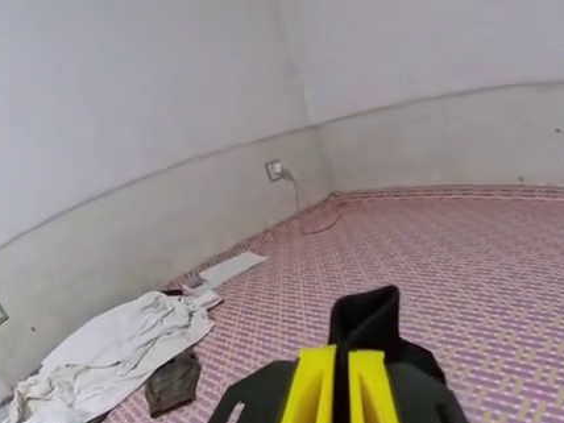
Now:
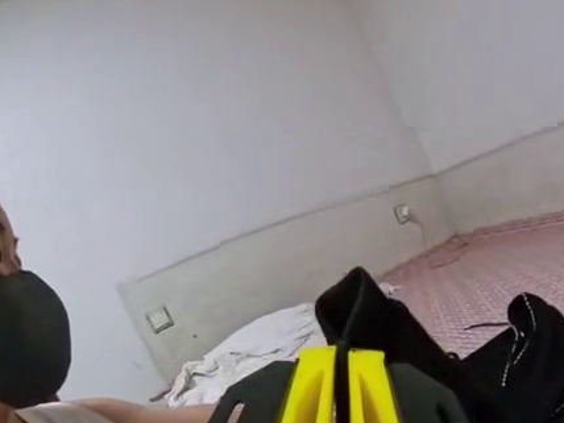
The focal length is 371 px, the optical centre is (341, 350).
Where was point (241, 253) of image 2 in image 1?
[84, 223]
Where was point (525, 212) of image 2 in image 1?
[410, 180]
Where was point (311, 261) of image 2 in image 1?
[167, 228]
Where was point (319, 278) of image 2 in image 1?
[176, 248]
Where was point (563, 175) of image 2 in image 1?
[458, 147]
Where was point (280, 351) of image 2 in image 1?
[128, 359]
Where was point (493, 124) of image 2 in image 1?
[389, 81]
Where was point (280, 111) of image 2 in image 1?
[141, 46]
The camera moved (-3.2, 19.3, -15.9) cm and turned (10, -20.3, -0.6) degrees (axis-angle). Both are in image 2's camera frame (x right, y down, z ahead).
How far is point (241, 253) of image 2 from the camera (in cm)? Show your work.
Same point in image 1: (84, 223)
Lens distortion: too large to triangulate
Estimated depth ≈ 162.5 cm
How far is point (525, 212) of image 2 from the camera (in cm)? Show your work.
Same point in image 1: (410, 180)
Lens distortion: too large to triangulate
Estimated depth ≈ 181.9 cm
